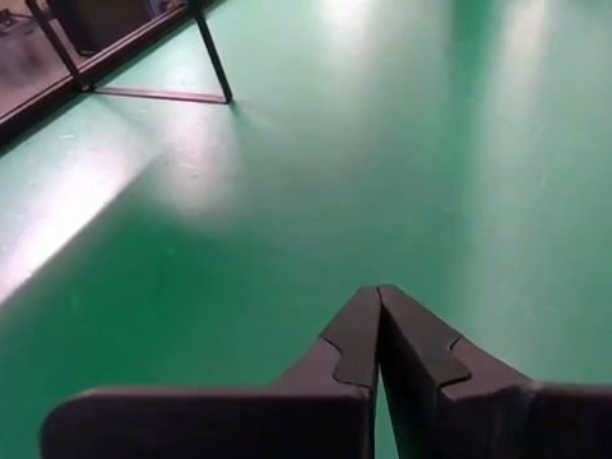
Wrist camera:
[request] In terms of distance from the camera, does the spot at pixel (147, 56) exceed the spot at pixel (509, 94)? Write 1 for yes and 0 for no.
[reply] 1
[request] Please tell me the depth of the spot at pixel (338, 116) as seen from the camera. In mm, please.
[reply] 350 mm
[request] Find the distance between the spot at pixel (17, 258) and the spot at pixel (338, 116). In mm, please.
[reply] 259 mm
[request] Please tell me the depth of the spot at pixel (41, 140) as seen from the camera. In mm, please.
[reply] 423 mm
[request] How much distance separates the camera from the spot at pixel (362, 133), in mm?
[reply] 326 mm
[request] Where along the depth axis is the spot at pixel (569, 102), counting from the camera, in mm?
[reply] 301 mm
